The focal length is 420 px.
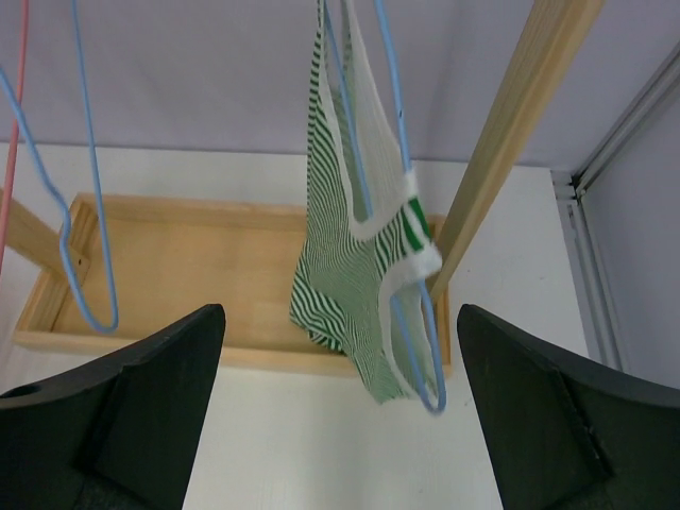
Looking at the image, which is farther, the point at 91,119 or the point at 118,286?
the point at 91,119

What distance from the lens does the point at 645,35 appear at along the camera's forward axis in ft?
1.693

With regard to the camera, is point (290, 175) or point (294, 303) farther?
point (290, 175)

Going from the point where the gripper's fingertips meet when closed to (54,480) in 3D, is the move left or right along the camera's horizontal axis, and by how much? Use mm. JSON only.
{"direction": "left", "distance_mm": 44}

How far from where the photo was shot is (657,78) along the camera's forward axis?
561 millimetres

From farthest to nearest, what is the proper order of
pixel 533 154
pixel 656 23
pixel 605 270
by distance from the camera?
pixel 533 154
pixel 605 270
pixel 656 23

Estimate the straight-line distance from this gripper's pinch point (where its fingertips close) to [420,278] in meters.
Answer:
0.061

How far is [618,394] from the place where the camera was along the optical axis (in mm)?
67

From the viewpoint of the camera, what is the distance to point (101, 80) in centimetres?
61.8

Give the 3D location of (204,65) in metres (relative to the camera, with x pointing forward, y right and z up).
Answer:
(0.586, -0.198, 0.276)

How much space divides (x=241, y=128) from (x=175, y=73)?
0.129 metres

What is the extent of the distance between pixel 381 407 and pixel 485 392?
455 millimetres

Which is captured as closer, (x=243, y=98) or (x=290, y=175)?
(x=243, y=98)

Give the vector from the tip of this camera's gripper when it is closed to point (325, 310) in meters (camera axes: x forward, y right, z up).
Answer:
(0.376, -0.022, -0.045)

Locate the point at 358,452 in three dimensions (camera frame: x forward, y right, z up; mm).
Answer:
(524, 18, -243)

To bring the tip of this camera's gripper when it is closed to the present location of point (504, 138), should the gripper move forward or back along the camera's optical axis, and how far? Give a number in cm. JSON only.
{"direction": "forward", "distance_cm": 13.6}

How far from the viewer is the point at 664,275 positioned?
1.809 ft

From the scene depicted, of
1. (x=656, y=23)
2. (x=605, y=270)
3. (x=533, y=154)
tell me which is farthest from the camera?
(x=533, y=154)

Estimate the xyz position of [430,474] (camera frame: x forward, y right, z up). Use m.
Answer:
(0.512, 0.107, -0.266)

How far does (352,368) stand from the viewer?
524 mm

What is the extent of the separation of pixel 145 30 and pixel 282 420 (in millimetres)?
543

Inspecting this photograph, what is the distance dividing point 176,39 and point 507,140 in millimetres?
480

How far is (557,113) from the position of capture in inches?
25.06

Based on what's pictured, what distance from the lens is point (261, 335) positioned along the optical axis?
1.927 feet

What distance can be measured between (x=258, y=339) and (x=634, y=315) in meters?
0.547

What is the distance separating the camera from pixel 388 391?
15.30 inches

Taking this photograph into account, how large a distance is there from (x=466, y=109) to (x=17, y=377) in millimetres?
749
